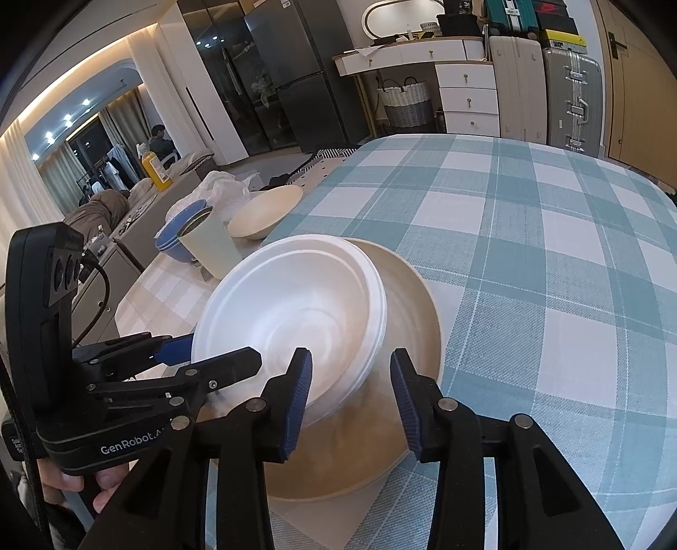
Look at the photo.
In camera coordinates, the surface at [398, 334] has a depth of 0.175 m.
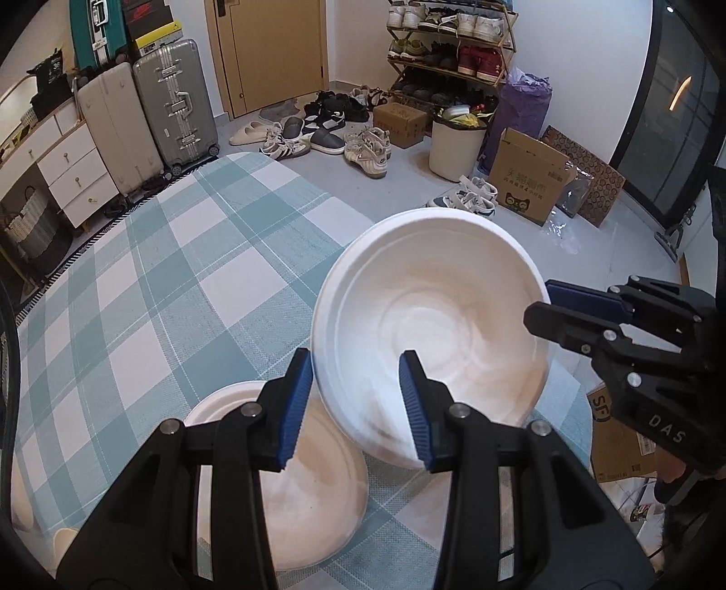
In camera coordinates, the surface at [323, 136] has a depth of 1.510 m.
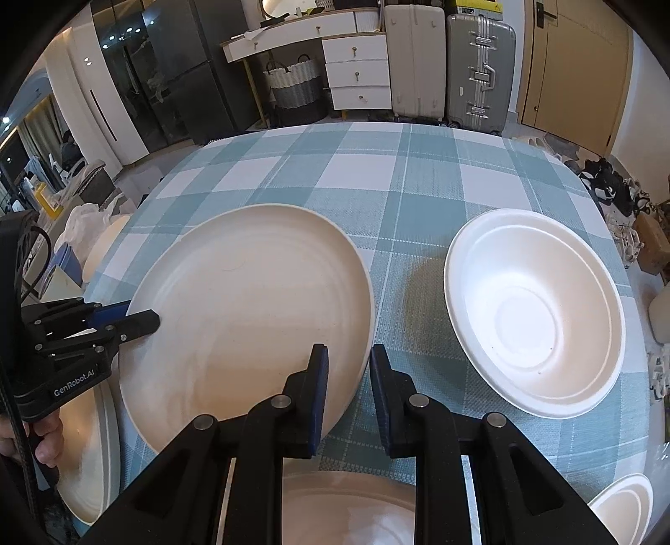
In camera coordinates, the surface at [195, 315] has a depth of 0.182 m.
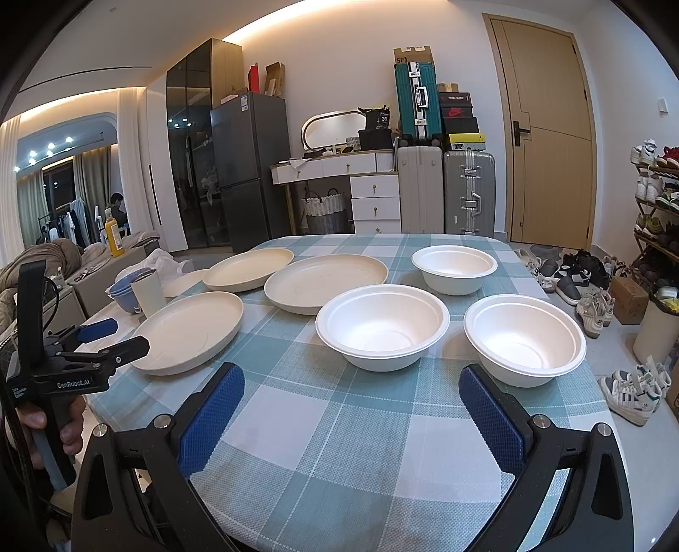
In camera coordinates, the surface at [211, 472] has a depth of 0.156 m.
